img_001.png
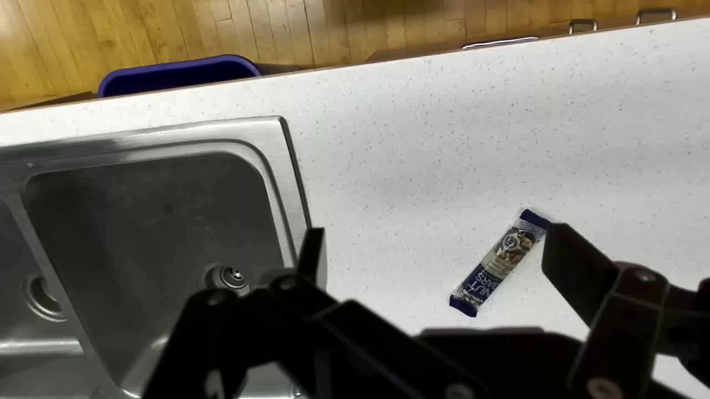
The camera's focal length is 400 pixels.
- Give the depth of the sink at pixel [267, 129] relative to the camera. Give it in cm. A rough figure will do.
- 47 centimetres from the camera.
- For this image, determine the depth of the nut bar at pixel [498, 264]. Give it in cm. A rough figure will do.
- Its depth is about 49 centimetres.
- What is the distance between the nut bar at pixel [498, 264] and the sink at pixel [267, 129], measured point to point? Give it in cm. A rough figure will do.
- 32 centimetres or so.
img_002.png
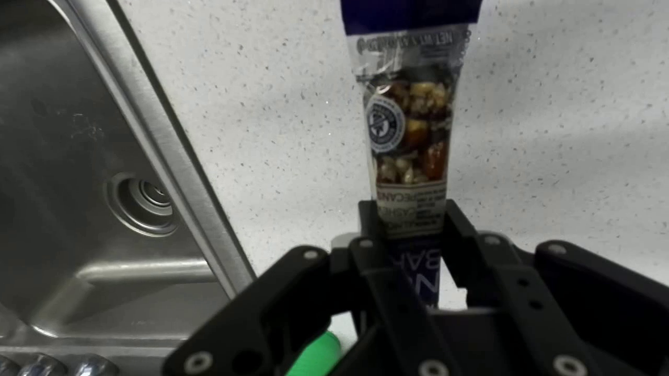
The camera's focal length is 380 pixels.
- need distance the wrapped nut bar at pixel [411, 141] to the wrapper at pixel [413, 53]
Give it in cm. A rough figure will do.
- Somewhere around 3 centimetres.
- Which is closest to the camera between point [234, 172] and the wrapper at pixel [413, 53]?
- The wrapper at pixel [413, 53] is nearer the lens.
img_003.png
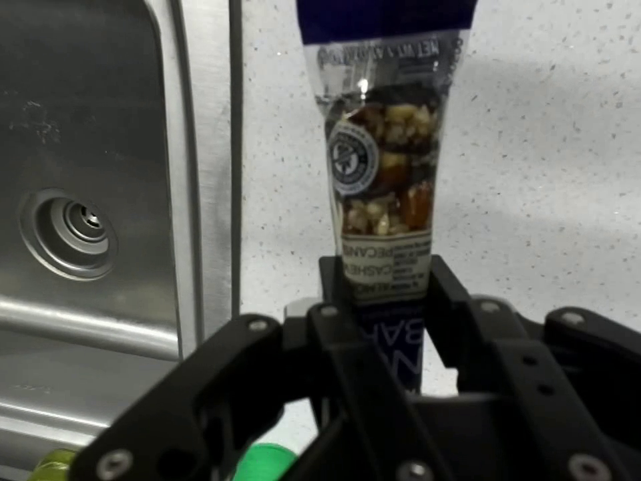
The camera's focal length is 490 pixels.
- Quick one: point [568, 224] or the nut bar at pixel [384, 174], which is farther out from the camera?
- I think point [568, 224].
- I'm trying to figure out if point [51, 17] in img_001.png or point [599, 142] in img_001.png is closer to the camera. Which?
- Pretty sure it's point [599, 142] in img_001.png.
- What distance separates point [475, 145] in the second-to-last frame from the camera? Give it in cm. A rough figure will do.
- Point [475, 145] in the second-to-last frame sits about 27 centimetres away.
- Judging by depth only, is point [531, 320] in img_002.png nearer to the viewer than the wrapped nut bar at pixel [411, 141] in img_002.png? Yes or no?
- yes
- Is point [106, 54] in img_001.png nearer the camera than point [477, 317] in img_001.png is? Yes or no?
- no
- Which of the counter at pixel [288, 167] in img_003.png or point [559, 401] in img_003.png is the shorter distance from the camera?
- Point [559, 401] in img_003.png, it seems.
